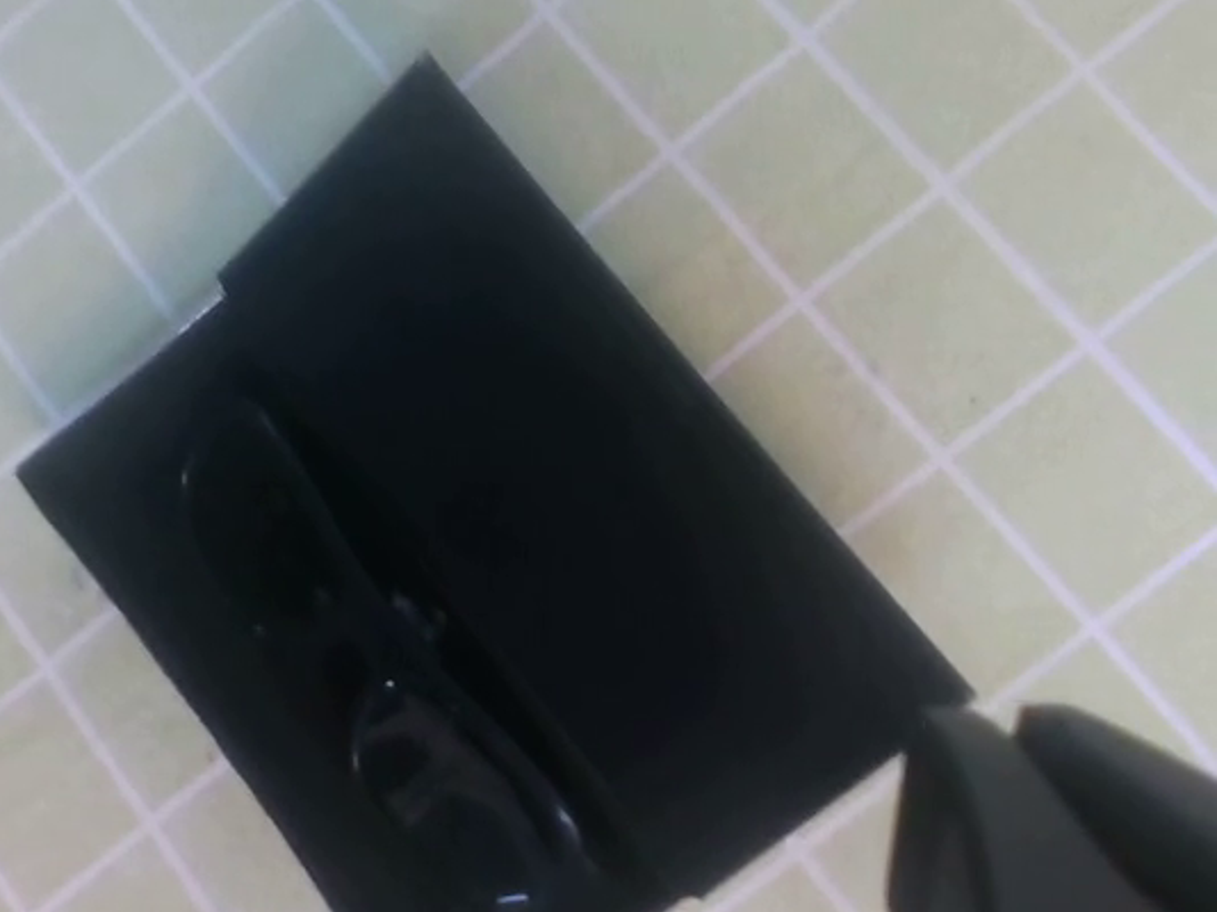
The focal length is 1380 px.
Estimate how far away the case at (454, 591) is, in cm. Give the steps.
Real size ~ 16.7 cm
Edge pixels: (212, 308), (710, 890)
Size in the image = sqrt((710 - 212)**2 + (890 - 308)**2) = 766 px
Depth = focal length * real size / size in the image = 1380 * 16.7 / 766 = 30.1 cm
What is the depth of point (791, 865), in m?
0.314
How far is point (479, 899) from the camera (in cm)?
28.7
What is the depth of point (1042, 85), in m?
0.309
